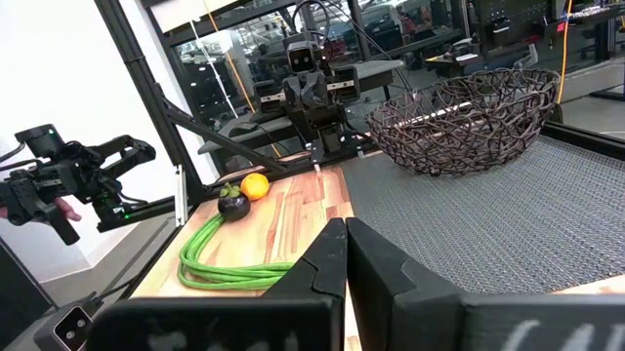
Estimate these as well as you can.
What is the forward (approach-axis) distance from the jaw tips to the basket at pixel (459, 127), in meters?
0.347 meters
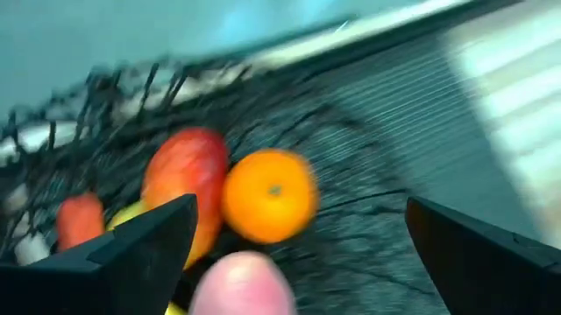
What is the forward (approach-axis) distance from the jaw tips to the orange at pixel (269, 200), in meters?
0.111 meters
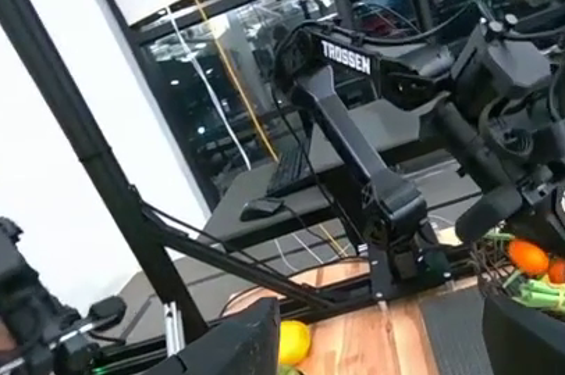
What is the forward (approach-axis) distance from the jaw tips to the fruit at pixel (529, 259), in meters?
0.347 meters
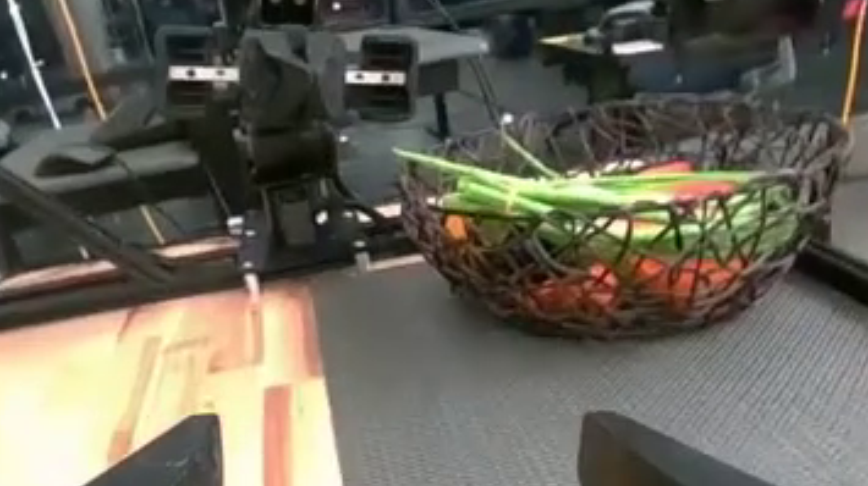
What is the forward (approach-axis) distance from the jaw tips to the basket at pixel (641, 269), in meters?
0.372 meters
